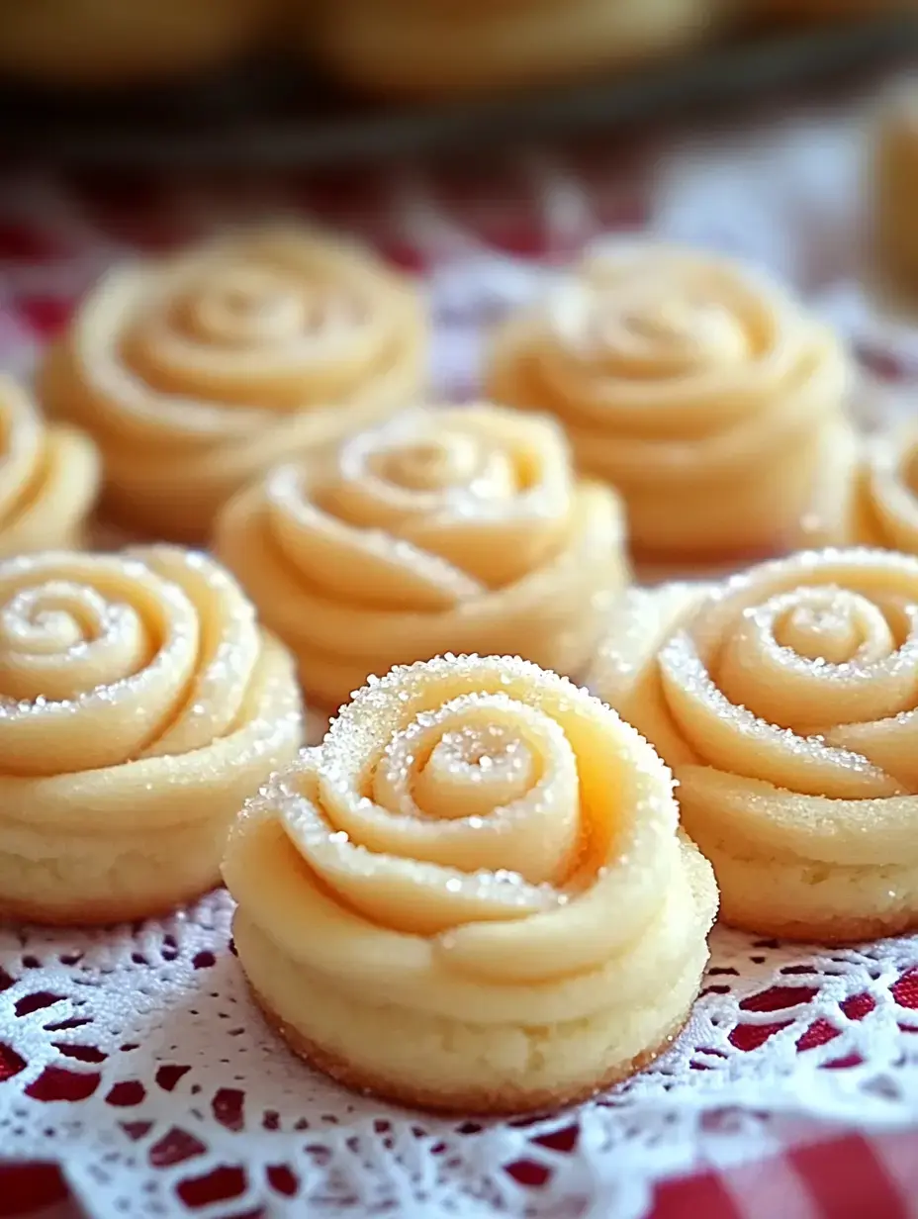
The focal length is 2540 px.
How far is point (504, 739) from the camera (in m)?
0.261
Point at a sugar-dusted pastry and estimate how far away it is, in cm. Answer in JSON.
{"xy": [472, 893], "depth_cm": 25.0}
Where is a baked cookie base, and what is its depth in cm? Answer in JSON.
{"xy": [454, 1099], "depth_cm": 25.5}
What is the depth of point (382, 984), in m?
0.251
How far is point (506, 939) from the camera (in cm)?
24.8
